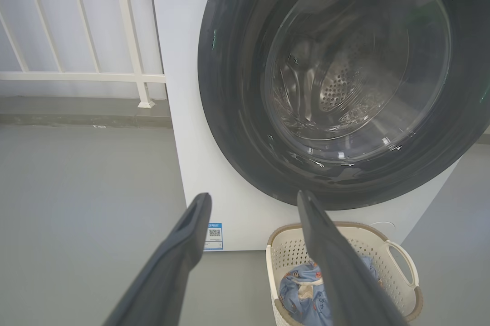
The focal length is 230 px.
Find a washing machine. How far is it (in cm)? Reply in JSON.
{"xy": [338, 94], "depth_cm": 41.3}
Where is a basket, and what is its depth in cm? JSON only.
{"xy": [286, 254], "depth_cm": 55.1}
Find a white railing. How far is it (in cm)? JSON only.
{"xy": [62, 76], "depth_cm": 93.8}
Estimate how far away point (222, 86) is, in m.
0.32
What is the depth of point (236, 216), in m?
0.50
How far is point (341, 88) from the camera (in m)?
0.41
